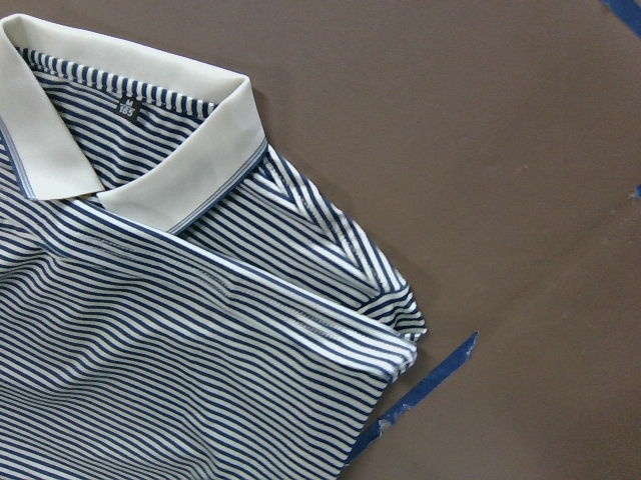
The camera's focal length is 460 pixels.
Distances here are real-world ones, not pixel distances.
The distance separating the point at (452,392) and the point at (565,315) is roughly eight centimetres.
Measured point to point, the point at (176,335) and the point at (181,218) are eight centimetres apart.
Along the camera's viewing axis, the point at (176,335) is thirty centimetres out.
